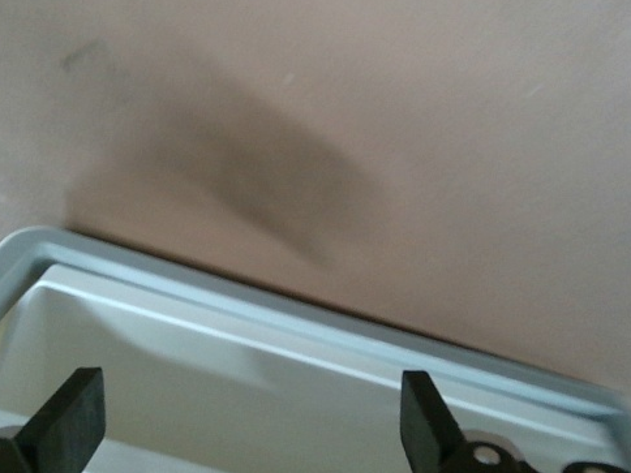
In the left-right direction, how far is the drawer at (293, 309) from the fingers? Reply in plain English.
My estimate is 14 millimetres right.

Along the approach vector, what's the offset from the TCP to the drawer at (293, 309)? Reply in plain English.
54 millimetres along the approach axis.

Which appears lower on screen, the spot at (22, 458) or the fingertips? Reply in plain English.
The spot at (22, 458) is lower in the shot.

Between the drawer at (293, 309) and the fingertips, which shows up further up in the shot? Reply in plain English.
In the shot, the drawer at (293, 309) appears further up.

